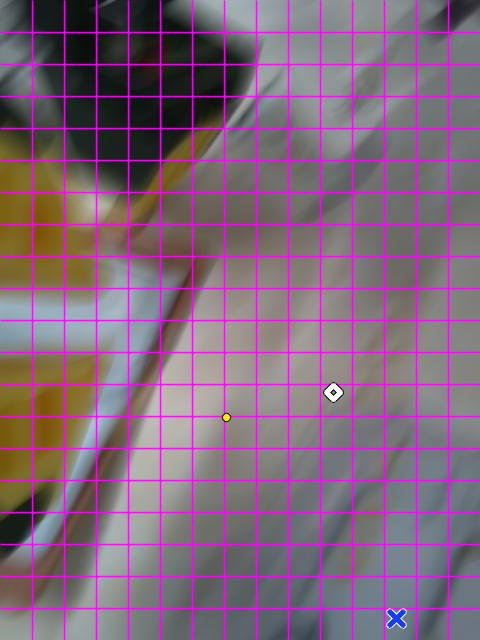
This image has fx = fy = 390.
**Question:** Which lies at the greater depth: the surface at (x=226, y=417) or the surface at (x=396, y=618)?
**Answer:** the surface at (x=226, y=417)

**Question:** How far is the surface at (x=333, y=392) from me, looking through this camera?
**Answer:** 0.177 m

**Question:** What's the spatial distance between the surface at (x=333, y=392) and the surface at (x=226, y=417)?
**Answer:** 0.049 m

